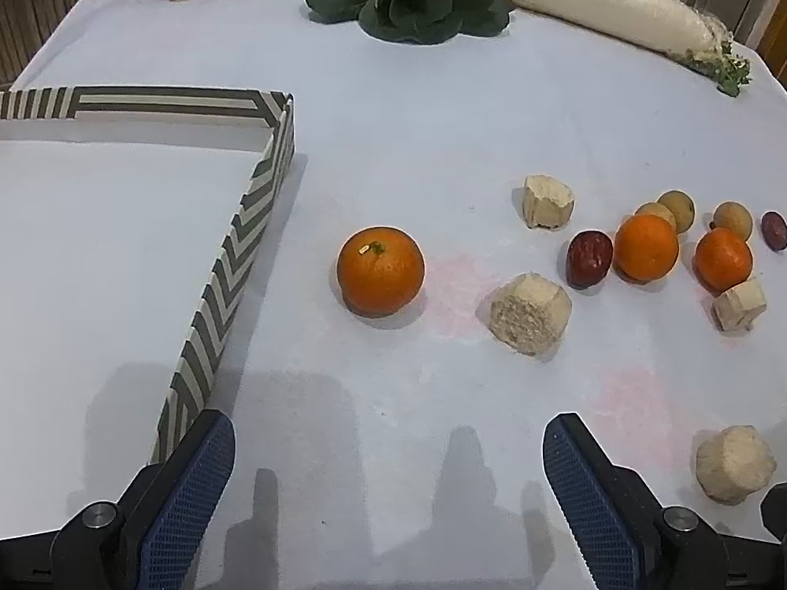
1. The orange located at (x=378, y=264) width?
3.1 centimetres.
2. What is the direct line distance between the orange located at (x=378, y=264) and the long white radish located at (x=606, y=1)?
39.6 centimetres.
3. In terms of distance to the camera, which is greater: the striped tray or the orange located at (x=378, y=264)?
The striped tray.
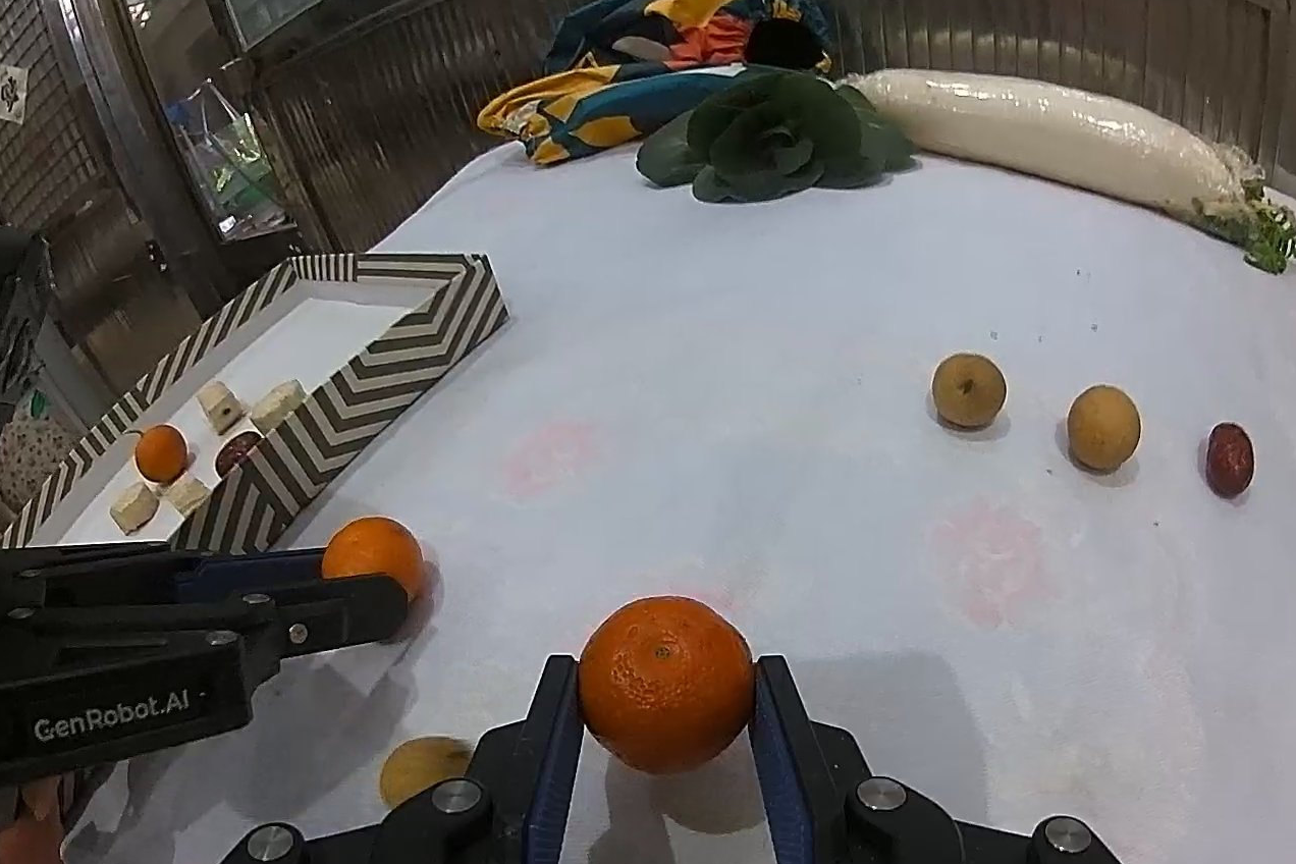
4. What is the direct line distance between the orange located at (x=668, y=679) and the small yellow-brown fruit located at (x=1104, y=422)?
15.4 centimetres.
5. In terms of distance to the camera, which is greater: the colourful cloth located at (x=606, y=91) or the white sheet located at (x=697, y=408)?
The colourful cloth.
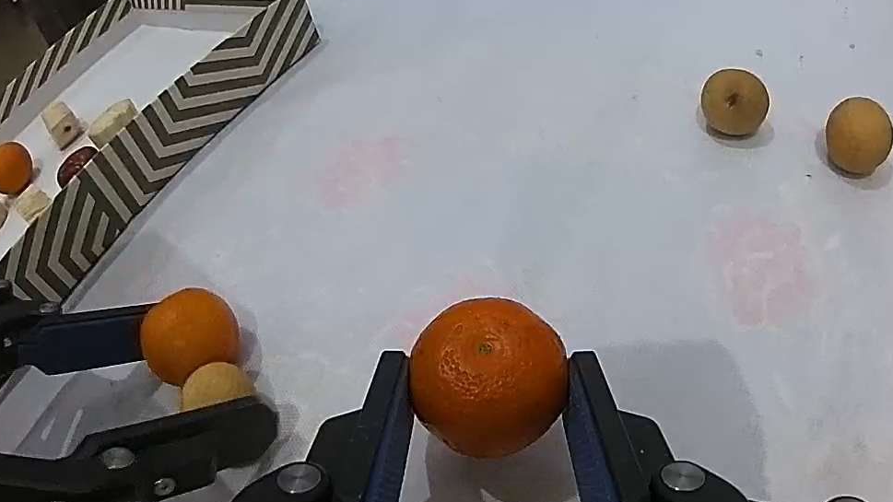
6. What is the direct line distance between the small yellow-brown fruit located at (x=859, y=127) and the orange located at (x=490, y=372)?
14.8 centimetres.
7. In terms of distance to the camera, which is greater: the orange located at (x=490, y=372) or the white sheet located at (x=490, y=123)?
The white sheet.
